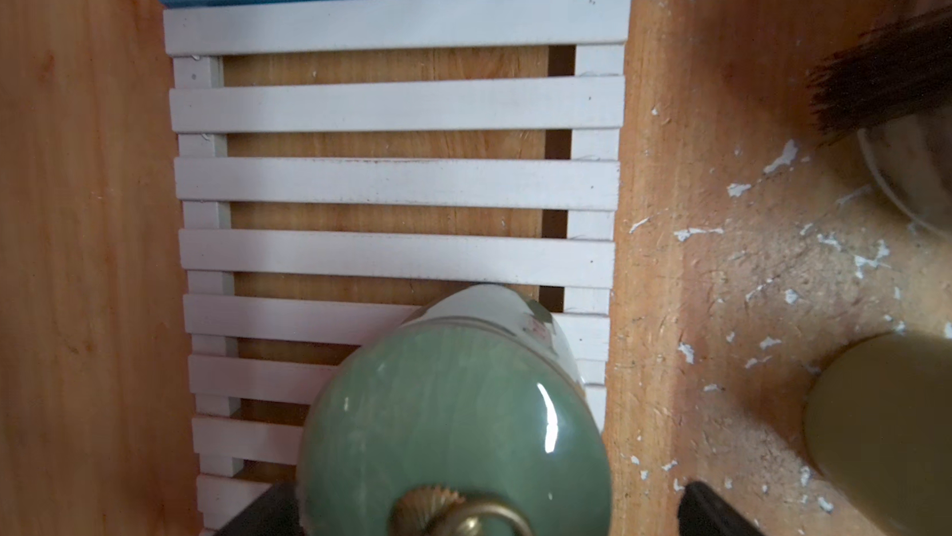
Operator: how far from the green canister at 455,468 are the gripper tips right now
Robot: 2.0 cm
